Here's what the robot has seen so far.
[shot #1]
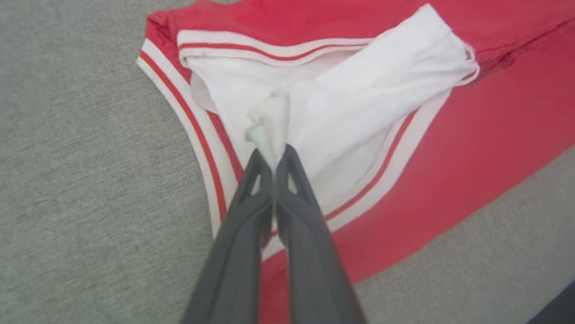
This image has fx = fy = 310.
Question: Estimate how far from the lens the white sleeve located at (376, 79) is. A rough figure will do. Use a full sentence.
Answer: The distance from the camera to the white sleeve located at (376, 79) is 153 millimeters.

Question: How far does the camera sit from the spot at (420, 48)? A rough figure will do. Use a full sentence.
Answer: The depth of the spot at (420, 48) is 153 millimeters.

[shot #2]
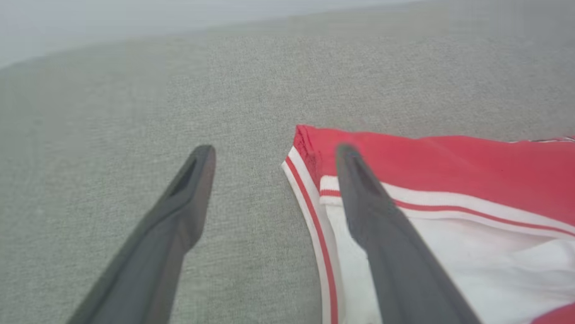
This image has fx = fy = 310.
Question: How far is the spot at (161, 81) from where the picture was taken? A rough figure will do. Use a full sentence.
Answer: The distance from the camera to the spot at (161, 81) is 310 millimeters.

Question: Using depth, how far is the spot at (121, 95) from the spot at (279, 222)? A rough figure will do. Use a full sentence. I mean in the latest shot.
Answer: Measured in 3D, the distance from the spot at (121, 95) to the spot at (279, 222) is 212 millimeters.

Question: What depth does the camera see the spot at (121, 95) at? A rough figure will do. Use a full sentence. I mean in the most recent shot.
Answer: Looking through the camera, the spot at (121, 95) is about 299 millimeters away.

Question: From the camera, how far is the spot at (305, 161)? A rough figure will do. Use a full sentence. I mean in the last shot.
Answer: Measured from the camera, the spot at (305, 161) is 230 millimeters away.

